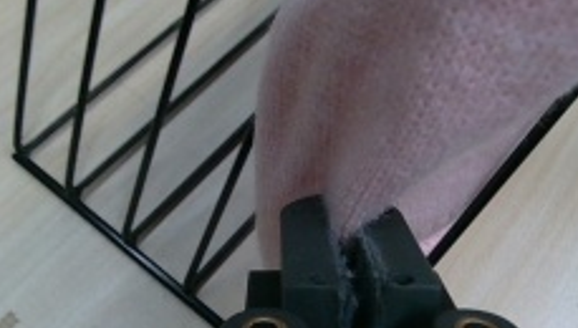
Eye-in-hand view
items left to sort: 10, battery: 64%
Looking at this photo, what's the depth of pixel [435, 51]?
8.1 cm, roughly.

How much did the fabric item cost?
Can't tell from the photo

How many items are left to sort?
10 items

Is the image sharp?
No, it is rather soft and blurry.

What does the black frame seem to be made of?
Metal wire

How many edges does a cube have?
Twelve

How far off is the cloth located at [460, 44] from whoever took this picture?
It's 8.0 cm away.

